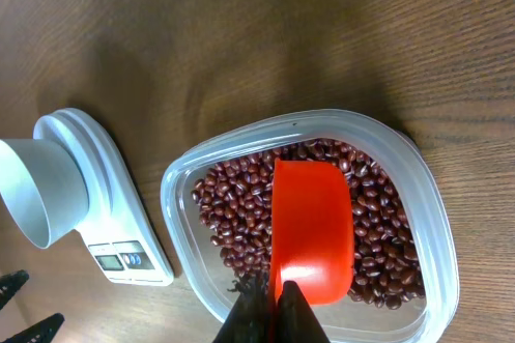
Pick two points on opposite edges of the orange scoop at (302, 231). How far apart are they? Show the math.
True span ≈ 2.6 cm
Endpoints: (273, 231), (353, 233)
Span in pixels = √((353 − 273)² + (233 − 231)²) = 80 px
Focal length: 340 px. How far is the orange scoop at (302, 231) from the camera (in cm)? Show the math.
Distance from the camera = focal length × true span / span in pixels = 340 × 2.6 / 80 = 11.1 cm
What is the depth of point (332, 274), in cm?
10.6
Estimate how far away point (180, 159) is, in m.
0.193
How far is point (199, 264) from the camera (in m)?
0.223
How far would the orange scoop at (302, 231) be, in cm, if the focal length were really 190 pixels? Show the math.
Distance from the camera = focal length × true span / span in pixels = 190 × 2.6 / 80 = 6.2 cm
